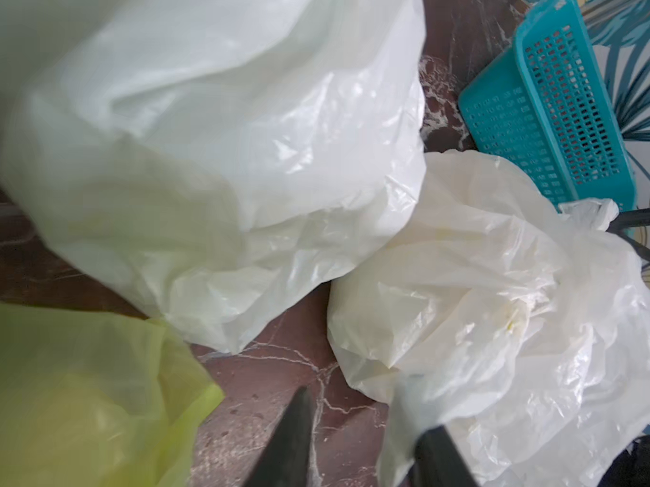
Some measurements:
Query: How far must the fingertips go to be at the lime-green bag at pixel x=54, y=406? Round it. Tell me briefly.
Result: Something like 10 centimetres.
